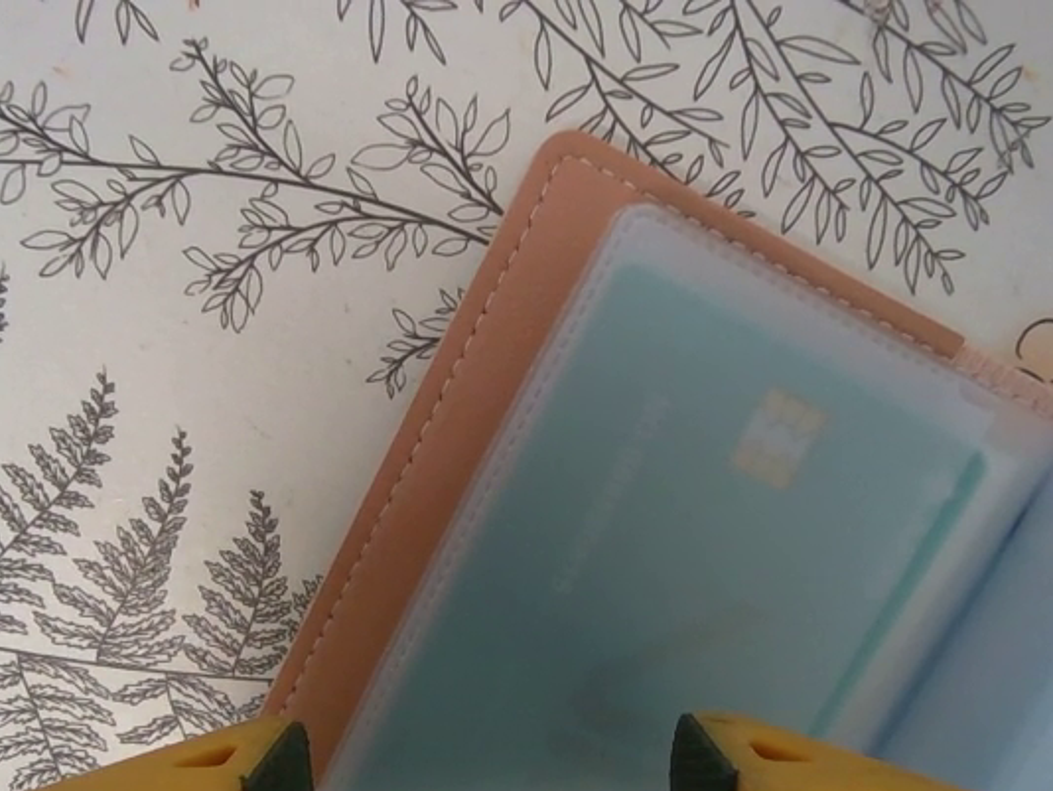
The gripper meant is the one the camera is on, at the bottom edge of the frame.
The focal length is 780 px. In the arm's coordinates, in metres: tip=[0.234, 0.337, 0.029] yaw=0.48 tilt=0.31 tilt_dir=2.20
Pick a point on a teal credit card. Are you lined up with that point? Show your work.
Teal credit card: pixel (706, 513)
Going straight down, the gripper lands at: (495, 720)
Gap right in the image: about 0.027 m
Gap up in the image: about 0.028 m
Image right, in the arm's axes = (cos(yaw), sin(yaw)) = (cos(0.48), sin(0.48)) = (0.887, 0.462)
Image up, in the arm's axes = (-sin(yaw), cos(yaw)) = (-0.462, 0.887)
Move = gap right * image right + gap up * image up = 0.027 * (0.887, 0.462) + 0.028 * (-0.462, 0.887) = (0.011, 0.037) m
Target = tip + move = (0.234, 0.337) + (0.011, 0.037) = (0.245, 0.374) m
Length of the move = sqrt(0.011^2 + 0.037^2) = 0.039 m
Lined up (within 0.02 m)? 0.039 >= 0.02, so no
